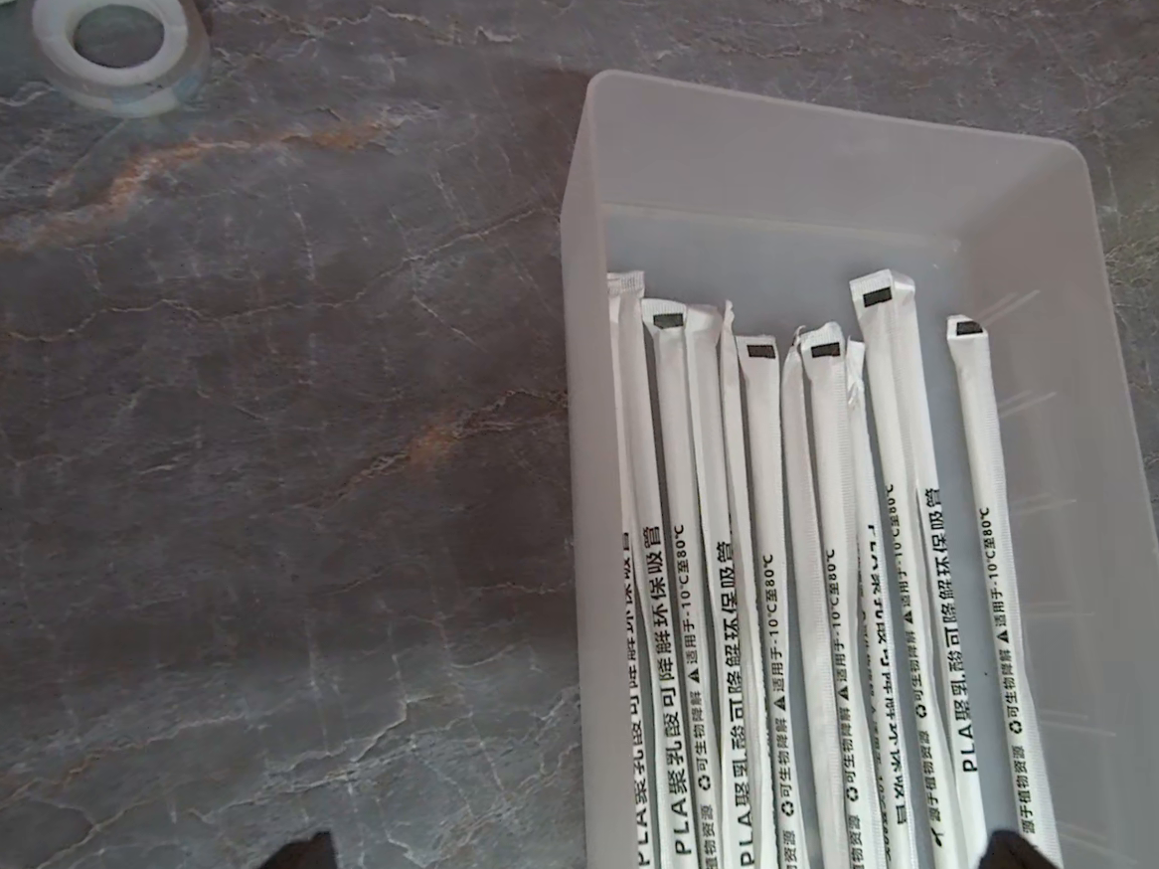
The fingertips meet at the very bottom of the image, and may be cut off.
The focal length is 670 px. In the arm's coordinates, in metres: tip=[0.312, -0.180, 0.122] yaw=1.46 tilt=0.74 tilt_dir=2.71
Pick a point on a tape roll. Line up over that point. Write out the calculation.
Tape roll: at (115, 33)
Going straight down, the gripper lands at: (547, 756)
Gap right in the image ≈ -0.138 m
Gap up in the image ≈ 0.202 m
Image right, in the arm's axes = (cos(yaw), sin(yaw)) = (cos(1.46), sin(1.46)) = (0.111, 0.994)
Image up, in the arm's axes = (-sin(yaw), cos(yaw)) = (-0.994, 0.111)
Move = gap right · image right + gap up · image up = -0.138 · (0.111, 0.994) + 0.202 · (-0.994, 0.111) = (-0.216, -0.115) m
New position = tip + move = (0.312, -0.180) + (-0.216, -0.115) = (0.096, -0.295) m
Length of the move = √((-0.216)² + (-0.115)²) = 0.245 m
Lined up already (within 0.02 m)? 0.245 ≥ 0.02, so no
